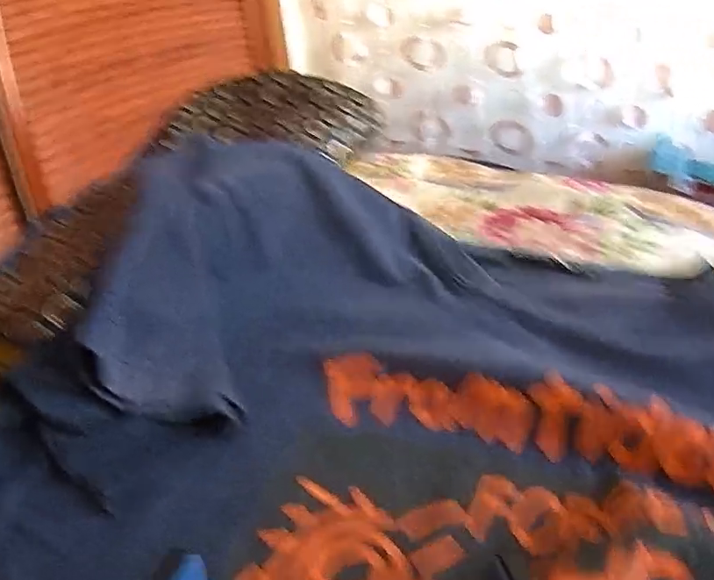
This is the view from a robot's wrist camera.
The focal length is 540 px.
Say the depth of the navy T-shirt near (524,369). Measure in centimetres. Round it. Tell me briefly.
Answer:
The range from the camera to the navy T-shirt near (524,369) is 24 cm.
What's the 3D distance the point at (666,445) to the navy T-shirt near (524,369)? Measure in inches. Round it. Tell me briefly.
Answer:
The point at (666,445) and the navy T-shirt near (524,369) sit about 3 in from each other.
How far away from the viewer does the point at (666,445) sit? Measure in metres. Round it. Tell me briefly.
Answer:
Measured from the camera, the point at (666,445) is 0.19 m away.
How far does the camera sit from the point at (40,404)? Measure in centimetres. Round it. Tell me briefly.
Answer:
The estimated depth of the point at (40,404) from the camera is 23 cm.
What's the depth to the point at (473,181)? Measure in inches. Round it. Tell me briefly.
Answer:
In camera coordinates, the point at (473,181) has a depth of 54 in.
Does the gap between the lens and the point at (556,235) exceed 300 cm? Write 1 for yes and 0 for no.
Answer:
0
